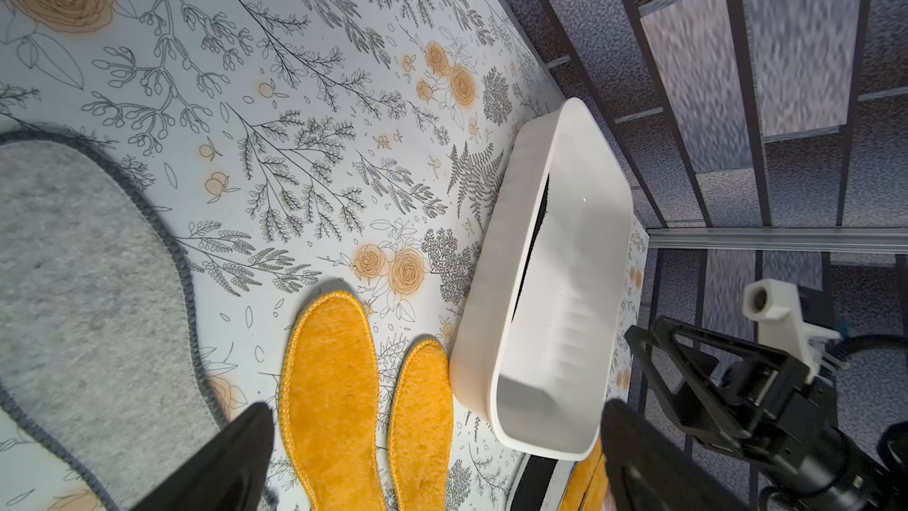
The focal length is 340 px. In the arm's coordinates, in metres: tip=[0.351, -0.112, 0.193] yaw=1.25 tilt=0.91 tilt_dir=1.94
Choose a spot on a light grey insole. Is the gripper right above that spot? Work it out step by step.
Light grey insole: at (65, 279)
Spot straight below the gripper: (246, 320)
Error right in the image ≈ -0.081 m
Error up in the image ≈ 0.030 m
Image right, in the arm's axes = (cos(yaw), sin(yaw)) = (cos(1.25), sin(1.25)) = (0.315, 0.949)
Image up, in the arm's axes = (-sin(yaw), cos(yaw)) = (-0.949, 0.315)
Move = error right × image right + error up × image up = -0.081 × (0.315, 0.949) + 0.030 × (-0.949, 0.315) = (-0.054, -0.067) m
Goal = tip + move = (0.351, -0.112) + (-0.054, -0.067) = (0.297, -0.179) m
Length of the move = √((-0.054)² + (-0.067)²) = 0.086 m
Lined up (within 0.02 m)? 0.086 ≥ 0.02, so no
